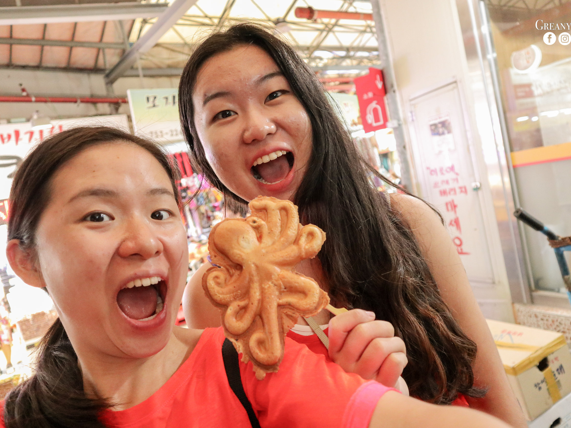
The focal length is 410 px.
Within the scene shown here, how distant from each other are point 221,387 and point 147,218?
0.48 metres

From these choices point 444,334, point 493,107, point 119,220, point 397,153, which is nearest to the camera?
point 119,220

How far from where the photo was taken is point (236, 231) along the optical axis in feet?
3.29

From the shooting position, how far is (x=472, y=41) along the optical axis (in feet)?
14.2

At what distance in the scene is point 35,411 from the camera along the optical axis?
1.08m

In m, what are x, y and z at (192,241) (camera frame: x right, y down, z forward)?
(-1.32, 0.39, 5.83)

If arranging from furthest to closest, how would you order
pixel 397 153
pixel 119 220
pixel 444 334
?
pixel 397 153 → pixel 444 334 → pixel 119 220

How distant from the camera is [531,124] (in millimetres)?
4196

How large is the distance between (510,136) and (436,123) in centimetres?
77

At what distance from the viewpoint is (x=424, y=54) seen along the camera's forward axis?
4641mm

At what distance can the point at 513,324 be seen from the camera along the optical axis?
310 cm

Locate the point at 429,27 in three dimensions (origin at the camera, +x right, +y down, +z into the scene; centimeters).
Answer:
(158, -205, 452)

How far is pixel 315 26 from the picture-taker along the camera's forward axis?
9.92 m

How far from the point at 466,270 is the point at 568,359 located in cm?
222

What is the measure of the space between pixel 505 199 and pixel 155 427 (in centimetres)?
430

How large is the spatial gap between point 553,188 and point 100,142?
435cm

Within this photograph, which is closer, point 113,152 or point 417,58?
point 113,152

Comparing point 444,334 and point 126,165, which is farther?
point 444,334

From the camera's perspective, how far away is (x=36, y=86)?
8.07m

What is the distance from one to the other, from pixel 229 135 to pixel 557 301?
4226mm

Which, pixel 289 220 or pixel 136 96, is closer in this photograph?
pixel 289 220

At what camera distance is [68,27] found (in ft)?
23.2

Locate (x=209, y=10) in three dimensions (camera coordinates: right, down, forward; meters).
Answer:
(-1.49, -3.98, 8.08)
